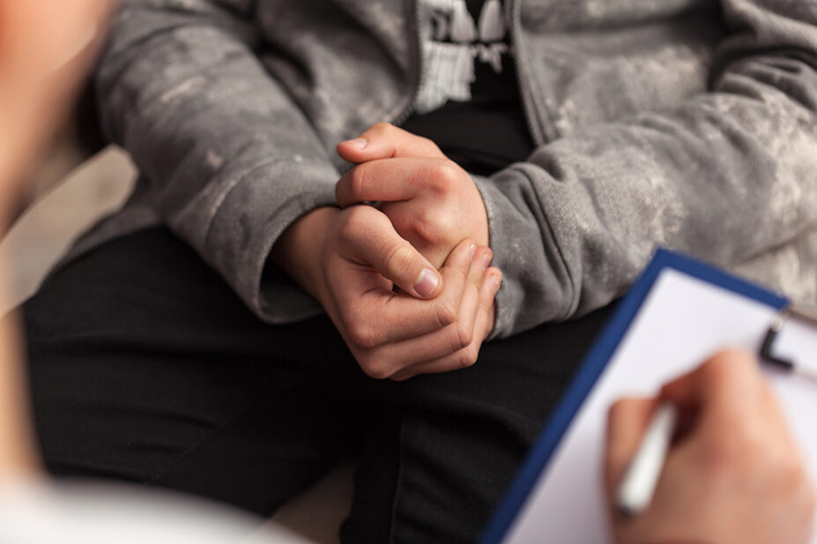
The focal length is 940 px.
Q: Please tell me the depth of the white pen at pixel 647,463 as seen from the camera. Report lengths in cm. Round it. Digits only.
A: 38
Q: Please tell me the depth of the black pants at pixel 274,400 as seen from the camera. Report lengths in cm. Round it. Digits only.
A: 63
Q: Please tell me the depth of the point at 709,290 as seen from the camera. Report lengths in cm. Round it. Digits only.
A: 41
Q: Please tell me the depth of the point at 805,357 as seen from the camera. Report lengths in cm. Round it. Digits only.
A: 40
Q: Please tell me the depth of the point at 77,391 as seen from the camera. Report lengths in cm. Round it. Digits only.
A: 60
